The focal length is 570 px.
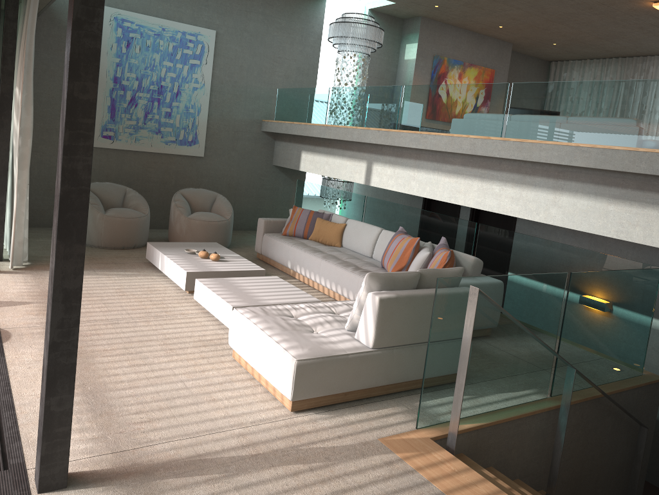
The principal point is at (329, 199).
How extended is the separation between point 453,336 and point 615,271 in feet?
5.93

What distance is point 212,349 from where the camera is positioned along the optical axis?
449 cm

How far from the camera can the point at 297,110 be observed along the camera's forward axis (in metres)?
9.36

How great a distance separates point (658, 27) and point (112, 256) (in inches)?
369

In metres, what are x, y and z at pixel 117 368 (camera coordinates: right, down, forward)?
(-1.47, 1.17, 3.95)

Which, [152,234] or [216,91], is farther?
[216,91]

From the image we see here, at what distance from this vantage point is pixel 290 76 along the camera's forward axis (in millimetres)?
10095

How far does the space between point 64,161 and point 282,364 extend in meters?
1.89

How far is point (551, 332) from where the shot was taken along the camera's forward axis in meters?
4.23

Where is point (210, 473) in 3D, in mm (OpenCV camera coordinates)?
(-603, 1381, 2875)

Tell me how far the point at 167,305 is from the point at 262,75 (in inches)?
213

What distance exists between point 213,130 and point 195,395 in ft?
20.9

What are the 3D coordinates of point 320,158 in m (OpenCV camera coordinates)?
(-0.14, -0.63, 8.84)

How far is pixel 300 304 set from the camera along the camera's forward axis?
4577mm

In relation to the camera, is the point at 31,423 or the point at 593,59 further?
the point at 593,59

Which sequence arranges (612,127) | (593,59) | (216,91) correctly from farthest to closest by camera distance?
1. (593,59)
2. (216,91)
3. (612,127)

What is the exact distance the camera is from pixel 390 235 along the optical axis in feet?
22.1

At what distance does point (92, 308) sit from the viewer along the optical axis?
510 centimetres

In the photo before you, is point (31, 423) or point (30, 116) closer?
point (31, 423)

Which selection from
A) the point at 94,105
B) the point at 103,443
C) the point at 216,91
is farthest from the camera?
the point at 216,91

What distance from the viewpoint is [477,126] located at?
612 cm

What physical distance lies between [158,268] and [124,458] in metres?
3.78

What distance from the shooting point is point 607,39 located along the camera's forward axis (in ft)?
35.8
